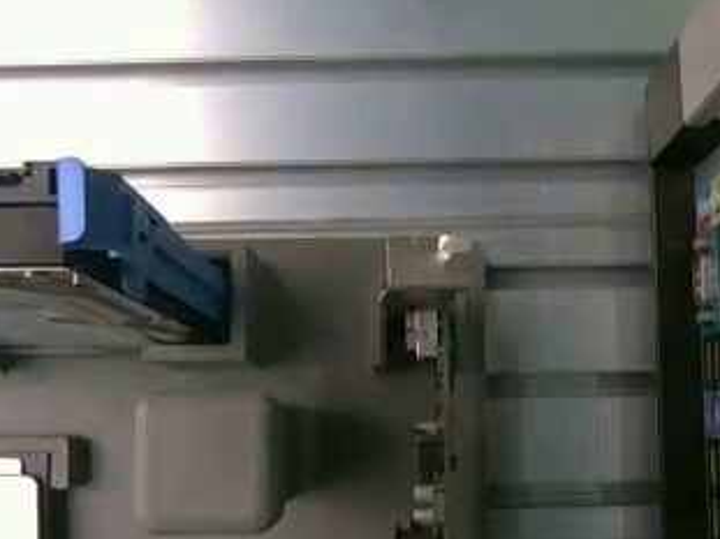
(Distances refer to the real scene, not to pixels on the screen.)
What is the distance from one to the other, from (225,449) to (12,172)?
69 millimetres

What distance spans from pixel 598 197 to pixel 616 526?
0.12 meters

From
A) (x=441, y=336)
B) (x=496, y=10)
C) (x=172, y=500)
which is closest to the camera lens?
(x=172, y=500)

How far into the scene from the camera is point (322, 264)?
0.33 meters

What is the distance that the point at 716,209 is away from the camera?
293mm

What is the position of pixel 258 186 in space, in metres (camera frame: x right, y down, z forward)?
(-0.037, -0.030, 0.345)

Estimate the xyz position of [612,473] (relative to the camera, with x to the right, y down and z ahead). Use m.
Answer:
(0.091, 0.073, 0.318)

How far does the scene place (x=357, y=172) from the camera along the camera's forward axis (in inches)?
13.53

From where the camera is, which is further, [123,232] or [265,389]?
[265,389]

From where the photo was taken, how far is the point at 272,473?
0.18 meters

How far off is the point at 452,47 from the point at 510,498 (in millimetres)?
169

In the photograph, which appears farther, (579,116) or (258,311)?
(579,116)

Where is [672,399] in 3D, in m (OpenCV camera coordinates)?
(0.107, 0.044, 0.304)

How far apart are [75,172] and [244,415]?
56 mm

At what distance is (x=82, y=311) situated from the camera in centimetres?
22.4

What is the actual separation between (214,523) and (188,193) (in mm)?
187

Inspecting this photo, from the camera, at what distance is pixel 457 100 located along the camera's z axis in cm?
34.6

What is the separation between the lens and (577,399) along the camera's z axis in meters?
0.32

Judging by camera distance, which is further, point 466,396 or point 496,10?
point 496,10

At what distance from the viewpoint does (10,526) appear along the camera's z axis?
306mm

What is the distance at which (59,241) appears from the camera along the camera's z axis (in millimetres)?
182

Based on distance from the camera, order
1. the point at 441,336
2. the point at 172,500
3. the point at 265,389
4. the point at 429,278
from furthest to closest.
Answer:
the point at 265,389
the point at 441,336
the point at 429,278
the point at 172,500

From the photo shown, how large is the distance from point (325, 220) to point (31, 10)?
13.8cm
